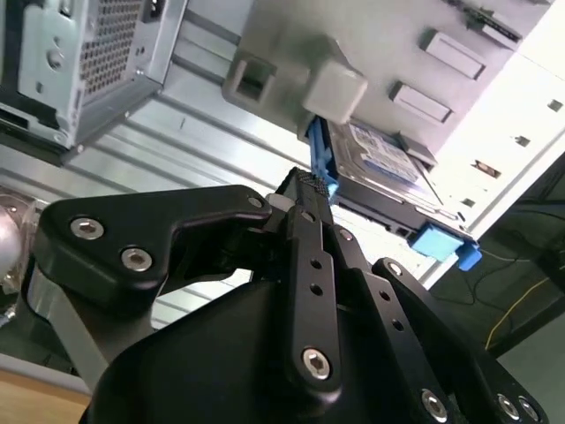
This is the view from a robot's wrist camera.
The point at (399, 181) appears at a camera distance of 23.9 cm.
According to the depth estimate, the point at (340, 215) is 40.5 cm from the camera.
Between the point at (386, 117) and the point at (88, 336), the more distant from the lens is the point at (386, 117).
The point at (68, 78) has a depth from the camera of 16.5 cm.
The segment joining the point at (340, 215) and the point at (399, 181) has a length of 16.9 cm.
